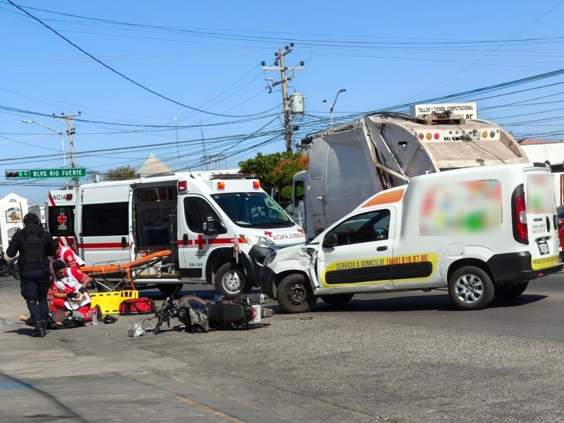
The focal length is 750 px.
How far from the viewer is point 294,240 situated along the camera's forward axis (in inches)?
635

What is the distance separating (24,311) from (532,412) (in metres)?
14.0

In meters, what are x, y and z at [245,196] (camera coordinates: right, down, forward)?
(-0.82, -0.34, 16.85)

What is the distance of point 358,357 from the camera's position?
28.8 ft

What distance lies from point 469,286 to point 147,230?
9050 mm

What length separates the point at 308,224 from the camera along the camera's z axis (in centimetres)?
2288

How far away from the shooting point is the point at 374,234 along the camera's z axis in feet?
40.9

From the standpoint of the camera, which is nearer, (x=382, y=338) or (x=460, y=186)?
(x=382, y=338)

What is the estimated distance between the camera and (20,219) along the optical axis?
1888 inches

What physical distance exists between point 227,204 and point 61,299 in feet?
14.6

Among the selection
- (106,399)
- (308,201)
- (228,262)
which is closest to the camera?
(106,399)

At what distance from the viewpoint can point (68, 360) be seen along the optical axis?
985cm

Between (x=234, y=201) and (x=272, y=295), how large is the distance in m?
3.75

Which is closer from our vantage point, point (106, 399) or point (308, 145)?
point (106, 399)

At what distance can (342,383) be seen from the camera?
760 centimetres

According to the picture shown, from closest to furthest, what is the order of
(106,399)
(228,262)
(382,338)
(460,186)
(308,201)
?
(106,399) < (382,338) < (460,186) < (228,262) < (308,201)

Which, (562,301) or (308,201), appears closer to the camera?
(562,301)

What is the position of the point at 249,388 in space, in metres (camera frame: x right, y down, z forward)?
(-0.33, 1.82, 7.74)

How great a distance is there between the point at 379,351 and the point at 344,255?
3.77 m

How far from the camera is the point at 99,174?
2794 cm

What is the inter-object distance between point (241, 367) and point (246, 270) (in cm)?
685

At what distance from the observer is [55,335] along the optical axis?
12.6 metres

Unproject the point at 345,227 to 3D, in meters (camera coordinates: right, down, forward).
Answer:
(1.09, 0.27, 12.79)
